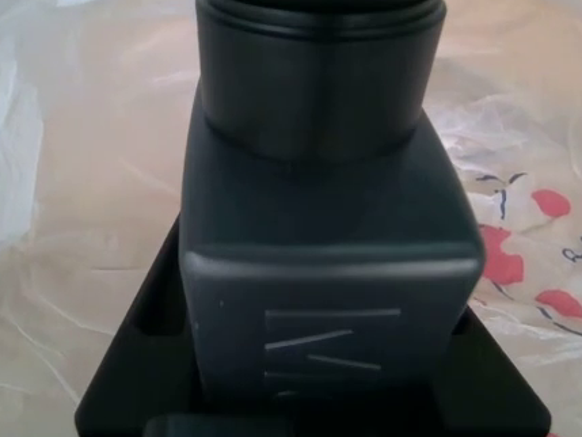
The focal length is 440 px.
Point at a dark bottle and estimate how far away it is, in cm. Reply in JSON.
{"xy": [333, 246], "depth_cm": 5.3}
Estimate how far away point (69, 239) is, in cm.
15.5
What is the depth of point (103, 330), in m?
0.142
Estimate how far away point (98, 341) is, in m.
0.139
